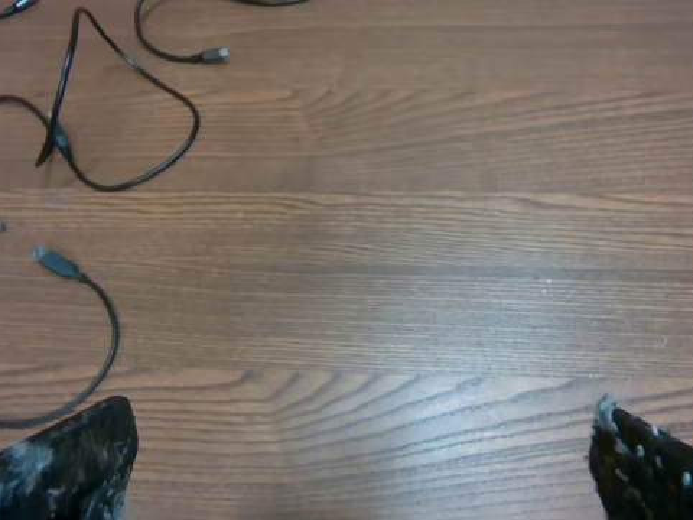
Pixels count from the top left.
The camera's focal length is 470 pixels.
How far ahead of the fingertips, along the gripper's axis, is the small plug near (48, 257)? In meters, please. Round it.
0.29

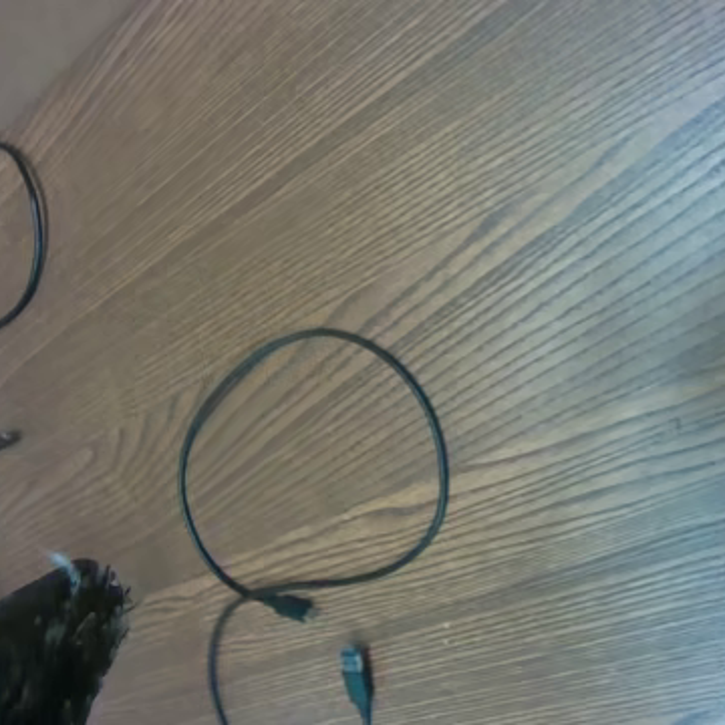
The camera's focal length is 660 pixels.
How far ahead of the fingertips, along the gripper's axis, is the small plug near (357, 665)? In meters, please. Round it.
0.22

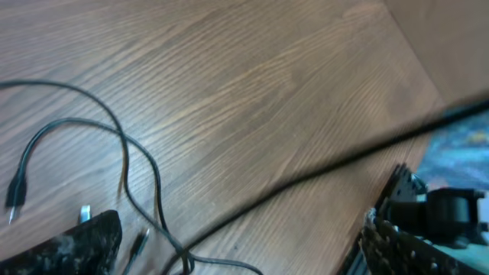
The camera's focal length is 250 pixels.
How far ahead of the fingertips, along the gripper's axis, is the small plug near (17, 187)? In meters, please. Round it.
0.13

